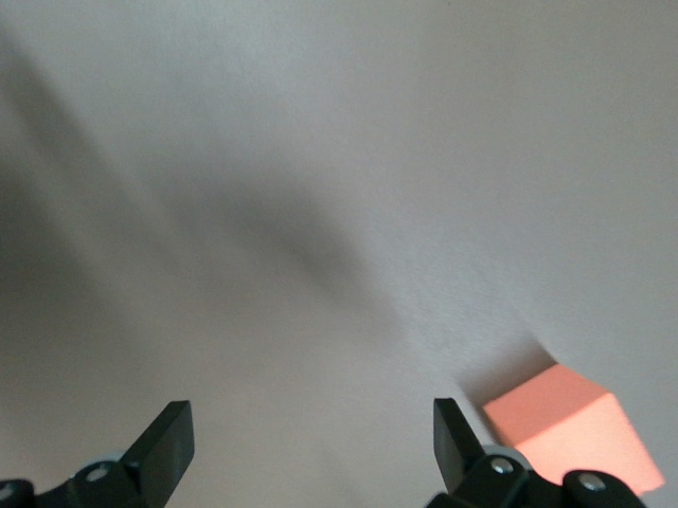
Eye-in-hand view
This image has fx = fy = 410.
Side of the orange block with respect to the end effector: left or right?
right
How far into the scene is the orange block, counting from the camera? (in centimeters) Digits only.
23.6
What vertical correction in the tool frame aligns the tool tip with the orange block? (in centimeters) Digits only. Positive means down.
4.3
